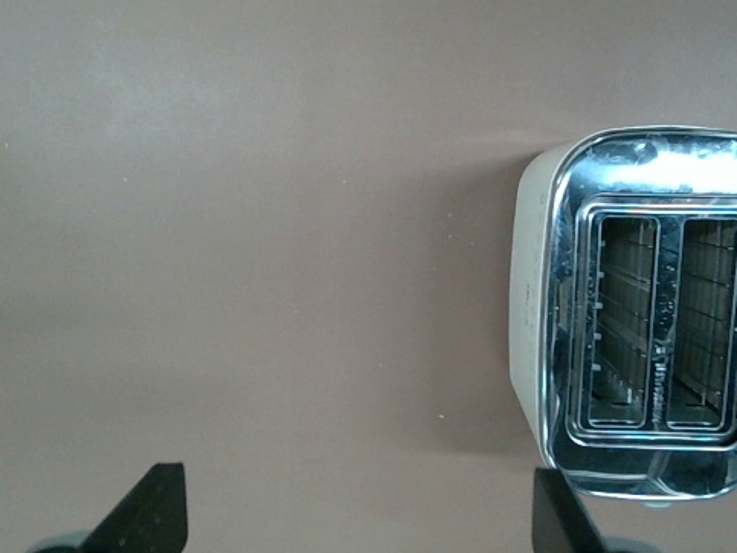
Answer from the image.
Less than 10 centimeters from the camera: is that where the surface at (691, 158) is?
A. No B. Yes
A

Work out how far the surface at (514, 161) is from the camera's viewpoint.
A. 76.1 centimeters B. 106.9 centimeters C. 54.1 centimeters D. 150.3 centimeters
C

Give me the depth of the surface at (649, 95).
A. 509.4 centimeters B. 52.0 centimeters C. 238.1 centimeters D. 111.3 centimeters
B

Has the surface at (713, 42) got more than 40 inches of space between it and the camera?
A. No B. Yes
A

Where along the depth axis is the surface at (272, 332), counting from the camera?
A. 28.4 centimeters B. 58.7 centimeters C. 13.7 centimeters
B

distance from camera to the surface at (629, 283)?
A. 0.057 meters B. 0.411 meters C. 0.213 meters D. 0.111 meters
B

